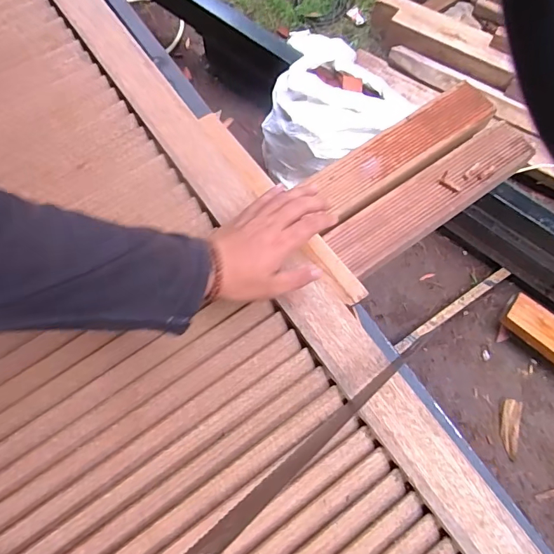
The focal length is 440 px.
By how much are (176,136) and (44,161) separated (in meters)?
0.17

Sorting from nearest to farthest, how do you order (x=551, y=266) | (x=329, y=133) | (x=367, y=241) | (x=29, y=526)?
(x=29, y=526)
(x=367, y=241)
(x=329, y=133)
(x=551, y=266)

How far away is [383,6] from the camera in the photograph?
1.98m

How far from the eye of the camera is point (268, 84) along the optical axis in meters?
1.86

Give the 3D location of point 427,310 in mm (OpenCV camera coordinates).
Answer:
(572, 129, 1675)

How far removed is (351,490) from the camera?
445 mm

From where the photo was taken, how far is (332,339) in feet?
1.58

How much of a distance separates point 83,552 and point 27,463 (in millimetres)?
104

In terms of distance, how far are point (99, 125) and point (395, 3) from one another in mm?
1868

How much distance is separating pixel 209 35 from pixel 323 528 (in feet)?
6.36

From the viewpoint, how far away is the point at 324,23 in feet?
7.21

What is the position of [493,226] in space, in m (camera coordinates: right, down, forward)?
(0.784, -0.182, 1.588)

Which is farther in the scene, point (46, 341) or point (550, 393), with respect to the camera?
point (550, 393)

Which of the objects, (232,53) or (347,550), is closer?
(347,550)

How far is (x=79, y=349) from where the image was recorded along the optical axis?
1.564 feet

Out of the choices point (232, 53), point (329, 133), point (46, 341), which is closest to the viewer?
point (46, 341)

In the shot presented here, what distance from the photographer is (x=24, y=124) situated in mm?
570

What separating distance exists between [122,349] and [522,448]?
147.8 centimetres

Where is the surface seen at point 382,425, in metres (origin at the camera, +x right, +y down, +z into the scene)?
(0.109, 0.154, 0.453)

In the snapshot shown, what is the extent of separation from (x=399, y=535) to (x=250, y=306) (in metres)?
0.28

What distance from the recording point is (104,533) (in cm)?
42.2

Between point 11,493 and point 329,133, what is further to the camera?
point 329,133

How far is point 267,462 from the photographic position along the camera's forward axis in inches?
17.70
